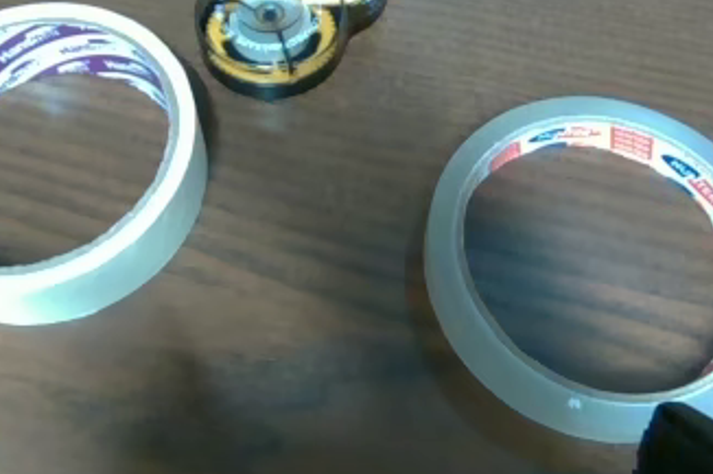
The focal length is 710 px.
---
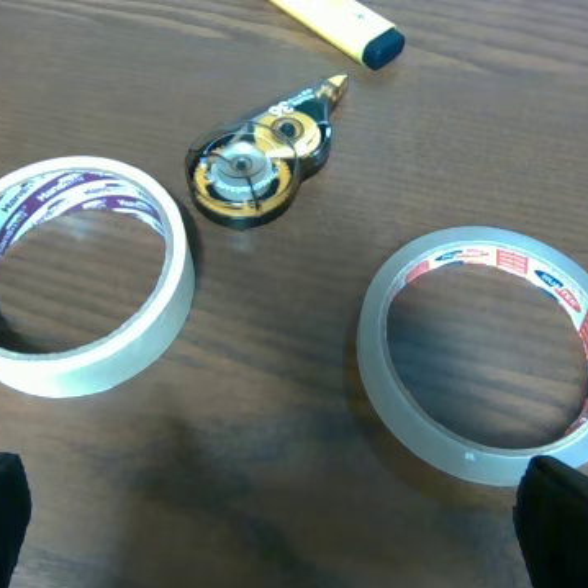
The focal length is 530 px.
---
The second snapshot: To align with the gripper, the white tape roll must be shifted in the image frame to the right.
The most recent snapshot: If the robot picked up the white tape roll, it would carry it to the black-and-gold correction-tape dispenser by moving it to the right in the frame.
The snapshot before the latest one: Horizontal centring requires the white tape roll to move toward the right.
